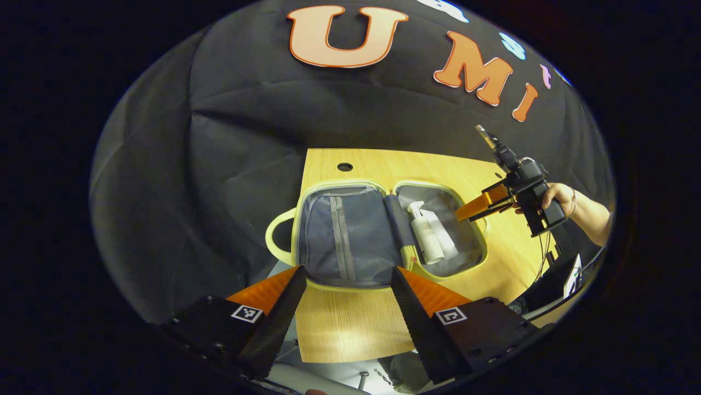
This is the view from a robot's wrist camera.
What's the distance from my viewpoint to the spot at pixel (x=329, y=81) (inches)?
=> ~16.2 inches
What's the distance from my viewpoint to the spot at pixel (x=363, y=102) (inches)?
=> ~19.2 inches
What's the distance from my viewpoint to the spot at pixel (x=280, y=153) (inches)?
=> ~26.0 inches
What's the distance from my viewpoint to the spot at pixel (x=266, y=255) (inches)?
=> ~33.8 inches
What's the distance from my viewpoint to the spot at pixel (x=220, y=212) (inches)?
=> ~22.8 inches
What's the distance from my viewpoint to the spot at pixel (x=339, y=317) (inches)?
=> ~11.1 inches
